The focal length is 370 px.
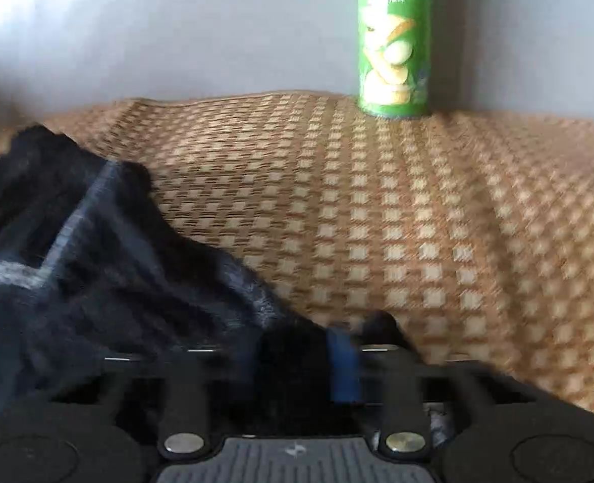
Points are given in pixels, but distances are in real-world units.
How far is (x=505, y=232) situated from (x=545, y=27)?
0.837 feet

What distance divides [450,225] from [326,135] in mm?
119

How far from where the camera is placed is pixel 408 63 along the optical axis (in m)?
0.284

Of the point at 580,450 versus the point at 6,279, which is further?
the point at 6,279

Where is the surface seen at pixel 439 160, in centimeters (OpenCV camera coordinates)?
(9.1, -5.1, 22.6)

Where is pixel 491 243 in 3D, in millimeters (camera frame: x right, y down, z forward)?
(97, 1, 172)

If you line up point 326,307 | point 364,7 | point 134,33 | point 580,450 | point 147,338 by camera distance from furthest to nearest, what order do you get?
point 134,33 → point 364,7 → point 326,307 → point 147,338 → point 580,450

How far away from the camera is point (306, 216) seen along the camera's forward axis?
7.95 inches

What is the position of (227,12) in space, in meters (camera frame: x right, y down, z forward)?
(-0.067, -0.226, 0.322)

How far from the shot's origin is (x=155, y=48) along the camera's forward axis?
1.166ft

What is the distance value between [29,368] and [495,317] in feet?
0.640

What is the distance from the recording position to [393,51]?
0.926ft

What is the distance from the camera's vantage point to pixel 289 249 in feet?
0.614

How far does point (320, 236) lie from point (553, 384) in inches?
5.16

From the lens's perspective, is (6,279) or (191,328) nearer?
(191,328)

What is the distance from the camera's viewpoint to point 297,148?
25.1 cm

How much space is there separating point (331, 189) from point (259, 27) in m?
0.220

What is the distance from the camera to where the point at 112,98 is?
40.1cm

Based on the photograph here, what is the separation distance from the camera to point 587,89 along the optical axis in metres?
0.283

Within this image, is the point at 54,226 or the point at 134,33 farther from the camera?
the point at 134,33

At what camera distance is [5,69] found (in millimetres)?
382

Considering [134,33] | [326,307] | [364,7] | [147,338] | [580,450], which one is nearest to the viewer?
[580,450]

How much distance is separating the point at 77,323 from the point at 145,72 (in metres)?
0.342
